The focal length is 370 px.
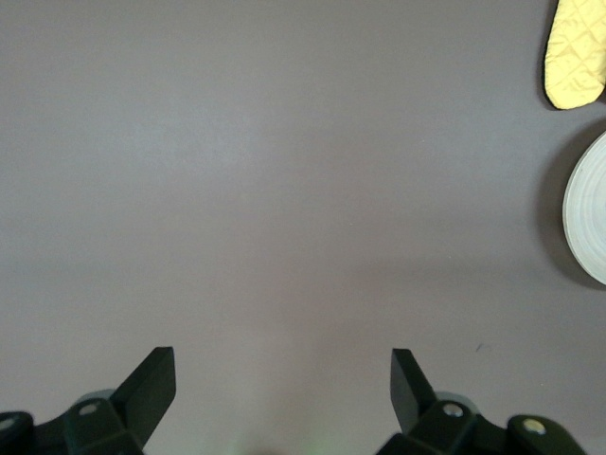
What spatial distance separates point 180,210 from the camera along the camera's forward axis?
0.626 meters

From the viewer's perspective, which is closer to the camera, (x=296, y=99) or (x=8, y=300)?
(x=296, y=99)

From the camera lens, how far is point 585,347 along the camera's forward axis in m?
0.646

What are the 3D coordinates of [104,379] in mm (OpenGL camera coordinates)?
(-374, -275, -677)

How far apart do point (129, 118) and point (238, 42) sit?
0.218m

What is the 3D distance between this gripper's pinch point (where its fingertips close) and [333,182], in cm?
47.4

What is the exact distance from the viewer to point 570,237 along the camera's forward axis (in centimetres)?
58.2

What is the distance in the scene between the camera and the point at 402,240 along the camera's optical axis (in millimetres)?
624

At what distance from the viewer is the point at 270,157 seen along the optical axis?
1.995 feet

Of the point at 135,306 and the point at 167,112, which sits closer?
the point at 167,112

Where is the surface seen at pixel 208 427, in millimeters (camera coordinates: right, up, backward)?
(-183, -368, -686)

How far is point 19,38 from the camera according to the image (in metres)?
0.590

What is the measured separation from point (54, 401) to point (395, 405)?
78.4cm

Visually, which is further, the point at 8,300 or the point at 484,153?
the point at 8,300

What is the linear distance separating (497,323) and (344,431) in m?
0.342

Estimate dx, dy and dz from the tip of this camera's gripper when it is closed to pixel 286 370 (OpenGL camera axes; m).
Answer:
(-0.025, -0.189, -0.501)

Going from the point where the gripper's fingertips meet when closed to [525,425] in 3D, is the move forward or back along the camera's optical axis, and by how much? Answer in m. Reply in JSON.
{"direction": "back", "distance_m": 0.067}

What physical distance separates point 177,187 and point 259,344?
0.311 m

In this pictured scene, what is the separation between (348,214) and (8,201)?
58.9cm

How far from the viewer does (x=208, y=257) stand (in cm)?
63.7

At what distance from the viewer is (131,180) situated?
24.41 inches

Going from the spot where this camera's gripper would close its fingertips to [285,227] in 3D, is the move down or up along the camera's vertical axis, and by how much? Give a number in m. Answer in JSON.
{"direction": "up", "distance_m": 0.068}

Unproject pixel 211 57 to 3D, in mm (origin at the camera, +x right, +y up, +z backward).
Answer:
(-152, 280, -587)

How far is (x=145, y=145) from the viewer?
0.611 metres

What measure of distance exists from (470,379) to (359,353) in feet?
0.680
